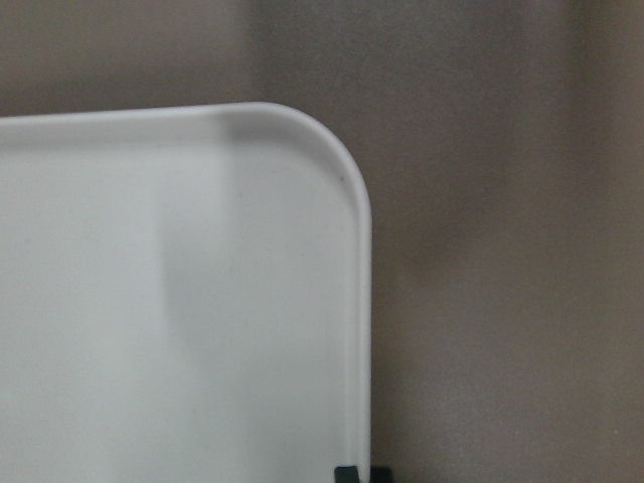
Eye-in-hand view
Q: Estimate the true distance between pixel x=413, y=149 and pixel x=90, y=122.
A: That's roughly 136 millimetres.
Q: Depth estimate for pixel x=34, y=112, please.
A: I'd estimate 202 millimetres.
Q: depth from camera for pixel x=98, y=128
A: I'd estimate 195 millimetres.
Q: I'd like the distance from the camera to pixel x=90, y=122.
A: Estimated at 196 millimetres.
